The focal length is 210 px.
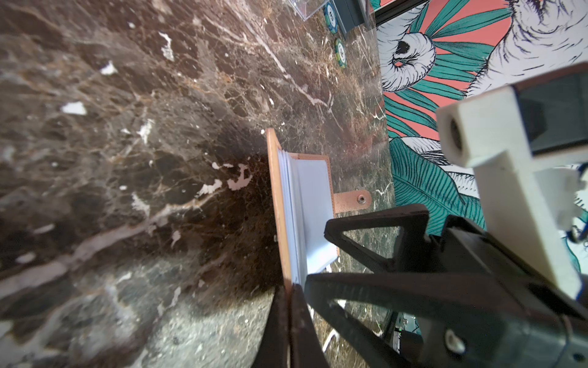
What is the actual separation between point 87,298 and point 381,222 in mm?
169

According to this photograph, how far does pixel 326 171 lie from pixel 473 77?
23.40 inches

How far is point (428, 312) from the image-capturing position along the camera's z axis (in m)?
0.081

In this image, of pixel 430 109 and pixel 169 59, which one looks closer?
pixel 169 59

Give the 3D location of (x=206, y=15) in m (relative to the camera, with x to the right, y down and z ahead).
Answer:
(-0.049, -0.092, 0.126)

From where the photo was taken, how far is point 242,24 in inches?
5.92

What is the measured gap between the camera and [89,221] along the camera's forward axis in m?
0.075

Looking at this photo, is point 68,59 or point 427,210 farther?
point 427,210

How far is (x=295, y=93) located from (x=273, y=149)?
4.82 inches

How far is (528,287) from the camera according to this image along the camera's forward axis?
8.4 cm

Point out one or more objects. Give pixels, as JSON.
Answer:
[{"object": "snap strap", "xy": [352, 200]}]

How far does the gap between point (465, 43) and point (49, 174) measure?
2.639 feet

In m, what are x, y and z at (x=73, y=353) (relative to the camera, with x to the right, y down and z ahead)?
(-0.072, 0.055, 0.069)

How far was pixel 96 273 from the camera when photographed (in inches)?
2.96

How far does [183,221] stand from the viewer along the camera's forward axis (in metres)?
0.102

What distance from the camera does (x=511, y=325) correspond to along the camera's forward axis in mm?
67

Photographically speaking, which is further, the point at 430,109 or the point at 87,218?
the point at 430,109

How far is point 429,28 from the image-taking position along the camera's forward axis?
0.594m
